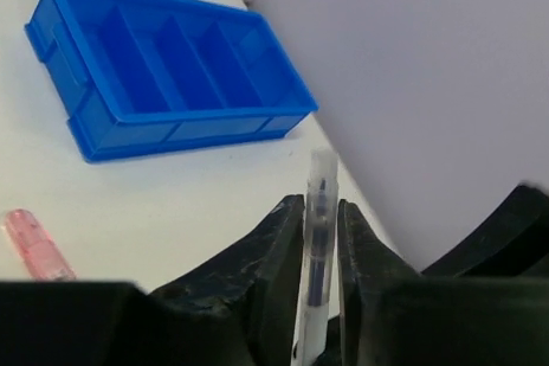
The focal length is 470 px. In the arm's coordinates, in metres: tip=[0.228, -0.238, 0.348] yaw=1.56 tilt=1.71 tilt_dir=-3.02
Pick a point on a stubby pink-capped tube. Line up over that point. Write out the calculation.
Stubby pink-capped tube: pixel (46, 265)
Where the gripper would land: (318, 210)
Gap right in the image: about -0.033 m
Gap up in the image: about 0.135 m, after correcting for the viewing angle (in raw pixels, the point is below the landing spot)
Image right, in the arm's axes = (cos(yaw), sin(yaw)) = (cos(1.56), sin(1.56)) = (0.011, 1.000)
Image up, in the arm's axes = (-sin(yaw), cos(yaw)) = (-1.000, 0.011)
Move = gap right * image right + gap up * image up = -0.033 * (0.011, 1.000) + 0.135 * (-1.000, 0.011) = (-0.135, -0.032) m
New position = tip + move = (0.228, -0.238) + (-0.135, -0.032) = (0.093, -0.270) m
Distance to move = sqrt((-0.135)^2 + (-0.032)^2) = 0.139 m
Lined up before moving (within 0.02 m)? 0.139 >= 0.02, so no
